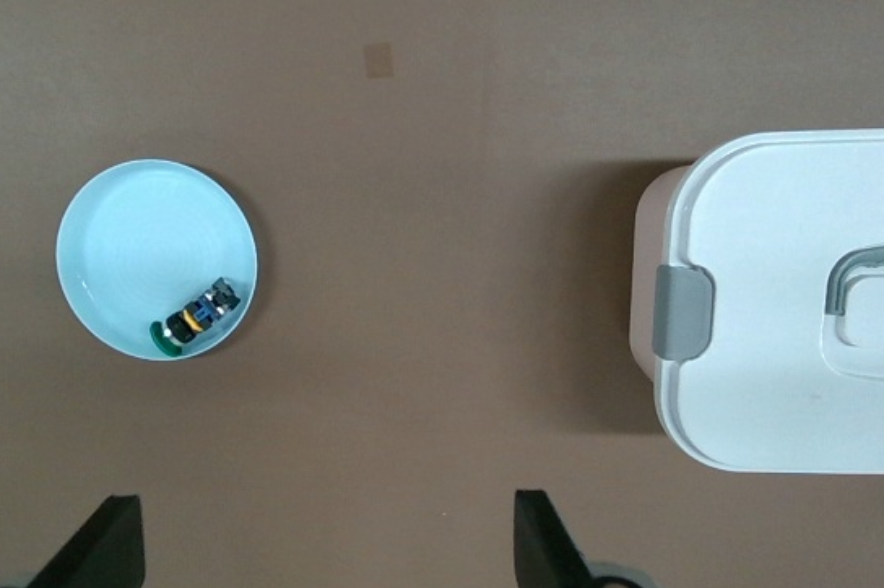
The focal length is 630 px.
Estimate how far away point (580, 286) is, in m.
0.574
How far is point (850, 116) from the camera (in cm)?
53.9
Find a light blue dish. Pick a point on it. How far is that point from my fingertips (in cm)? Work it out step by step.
Where the fingertips would meet: at (333, 503), depth ≈ 16.4 cm
Light blue dish: at (151, 229), depth ≈ 58.5 cm
Forward = object depth - fingertip depth = 58.5 - 16.4 = 42.1 cm
Right of the fingertips ≈ -19.5 cm
Down from the fingertips ≈ -9.5 cm
Distance = √(forward² + right² + down²) = √(42.1² + (-19.5)² + (-9.5)²) = 47.4 cm
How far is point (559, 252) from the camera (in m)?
0.570
